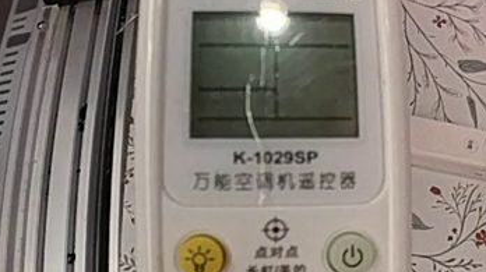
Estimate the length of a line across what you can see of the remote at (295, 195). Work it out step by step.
Physical size ≈ 4.7 cm
Edges: (137, 195), (408, 195)
Size in pixels = 408 − 137 = 271 px
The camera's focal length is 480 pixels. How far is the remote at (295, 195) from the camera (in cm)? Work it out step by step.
Distance = focal length × physical size / size in pixels = 480 × 4.7 / 271 = 8.3 cm
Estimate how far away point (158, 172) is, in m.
0.08
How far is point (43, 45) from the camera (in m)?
0.43
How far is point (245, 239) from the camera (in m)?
0.08
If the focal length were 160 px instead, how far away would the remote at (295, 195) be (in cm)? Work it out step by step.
Distance = focal length × physical size / size in pixels = 160 × 4.7 / 271 = 2.8 cm
